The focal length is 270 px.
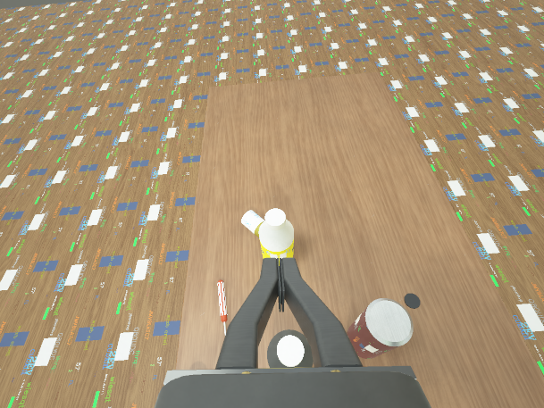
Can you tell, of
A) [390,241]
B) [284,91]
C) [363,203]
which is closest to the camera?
[390,241]

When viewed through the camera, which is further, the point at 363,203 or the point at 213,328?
the point at 363,203

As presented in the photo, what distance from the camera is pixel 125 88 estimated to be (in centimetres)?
237.6

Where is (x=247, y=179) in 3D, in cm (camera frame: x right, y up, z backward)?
(-5.6, 5.7, -62.6)

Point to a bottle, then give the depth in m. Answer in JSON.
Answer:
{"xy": [289, 350], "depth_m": 0.302}

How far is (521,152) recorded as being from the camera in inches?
68.14

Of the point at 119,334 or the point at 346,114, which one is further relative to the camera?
the point at 119,334

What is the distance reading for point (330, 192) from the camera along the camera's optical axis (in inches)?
23.37

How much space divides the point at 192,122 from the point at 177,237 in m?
0.984

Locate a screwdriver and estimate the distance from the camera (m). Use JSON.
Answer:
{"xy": [222, 303], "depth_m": 0.459}

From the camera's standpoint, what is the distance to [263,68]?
244.9 cm

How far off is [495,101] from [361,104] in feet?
6.332

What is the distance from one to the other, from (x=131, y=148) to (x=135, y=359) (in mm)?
1371

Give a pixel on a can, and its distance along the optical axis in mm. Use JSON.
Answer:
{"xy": [380, 328], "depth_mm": 313}

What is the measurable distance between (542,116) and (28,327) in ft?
10.753

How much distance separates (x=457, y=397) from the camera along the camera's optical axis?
0.382m

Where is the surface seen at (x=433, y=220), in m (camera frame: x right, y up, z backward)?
(0.316, -0.033, -0.542)

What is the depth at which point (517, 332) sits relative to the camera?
425 millimetres

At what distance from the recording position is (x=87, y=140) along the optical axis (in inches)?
78.87

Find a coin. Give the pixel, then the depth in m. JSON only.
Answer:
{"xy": [412, 301], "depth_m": 0.455}

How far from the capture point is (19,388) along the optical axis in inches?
44.10

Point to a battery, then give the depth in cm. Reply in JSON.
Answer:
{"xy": [252, 221], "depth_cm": 52.3}
